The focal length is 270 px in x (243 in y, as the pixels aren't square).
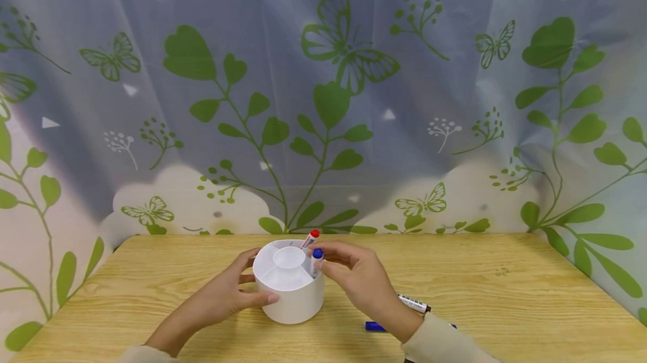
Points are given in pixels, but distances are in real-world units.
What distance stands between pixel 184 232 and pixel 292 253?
34.5 centimetres

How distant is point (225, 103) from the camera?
456 mm

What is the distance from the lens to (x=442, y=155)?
542 mm

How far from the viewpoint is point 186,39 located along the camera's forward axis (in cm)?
40.6

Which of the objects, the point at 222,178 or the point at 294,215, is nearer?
the point at 222,178

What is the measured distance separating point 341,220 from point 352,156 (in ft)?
0.643

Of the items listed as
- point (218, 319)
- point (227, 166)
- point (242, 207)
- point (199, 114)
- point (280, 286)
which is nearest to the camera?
point (218, 319)

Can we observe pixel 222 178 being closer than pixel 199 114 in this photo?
No

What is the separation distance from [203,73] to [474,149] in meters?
0.505

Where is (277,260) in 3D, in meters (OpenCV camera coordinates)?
(-0.073, 0.141, 0.428)

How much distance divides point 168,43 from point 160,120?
0.467ft

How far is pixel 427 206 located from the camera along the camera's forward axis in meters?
0.587

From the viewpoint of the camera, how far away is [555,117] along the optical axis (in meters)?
0.495

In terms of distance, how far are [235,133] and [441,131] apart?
379 mm

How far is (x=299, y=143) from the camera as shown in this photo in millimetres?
499

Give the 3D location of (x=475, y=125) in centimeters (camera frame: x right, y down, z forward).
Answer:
(26.3, -10.8, 47.3)

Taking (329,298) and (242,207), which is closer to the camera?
(329,298)

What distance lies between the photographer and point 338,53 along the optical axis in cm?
42.9

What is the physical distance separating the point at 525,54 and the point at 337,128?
0.339 meters

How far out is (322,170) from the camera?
53.0cm

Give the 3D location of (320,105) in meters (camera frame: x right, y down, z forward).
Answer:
(-0.005, -0.142, 0.454)

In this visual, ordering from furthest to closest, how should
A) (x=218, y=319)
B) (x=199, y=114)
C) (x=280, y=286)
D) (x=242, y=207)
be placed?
1. (x=242, y=207)
2. (x=199, y=114)
3. (x=280, y=286)
4. (x=218, y=319)

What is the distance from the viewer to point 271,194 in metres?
0.572
